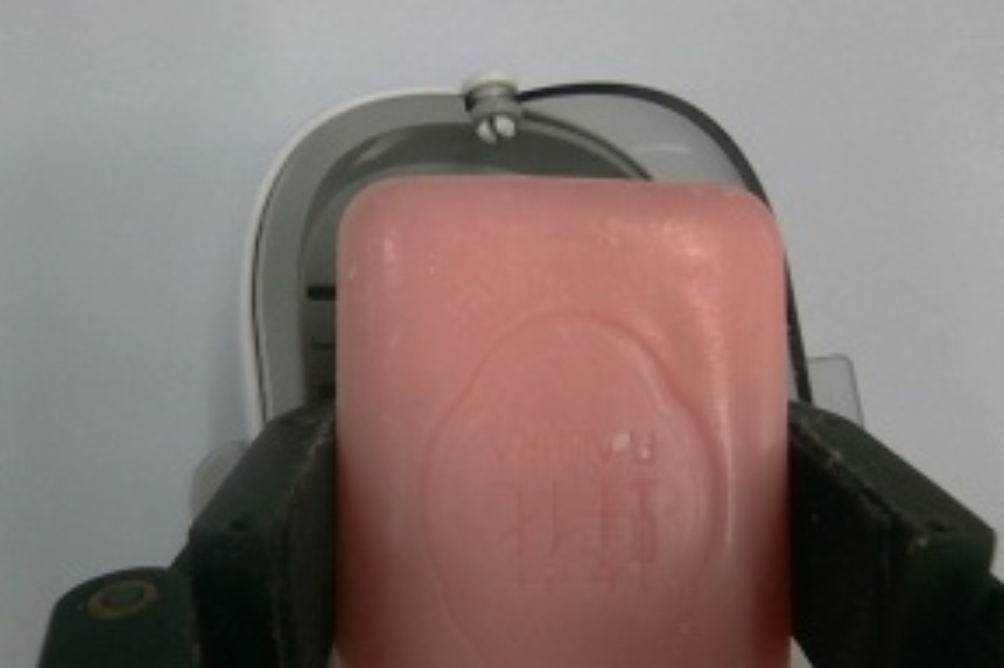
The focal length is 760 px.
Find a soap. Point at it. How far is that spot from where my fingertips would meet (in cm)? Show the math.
Where the fingertips would meet: at (552, 463), depth ~ 11.2 cm
Soap: at (561, 648), depth ~ 8.0 cm
Ahead = object depth - fingertip depth = 8.0 - 11.2 = -3.2 cm
Right of the fingertips ~ -0.2 cm
Down from the fingertips ~ 1.8 cm
Total distance = sqrt(ahead**2 + right**2 + down**2) = sqrt((-3.2)**2 + (-0.2)**2 + 1.8**2) = 3.7 cm
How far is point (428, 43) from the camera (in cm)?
17.9
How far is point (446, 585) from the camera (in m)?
0.080
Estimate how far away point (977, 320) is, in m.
0.195
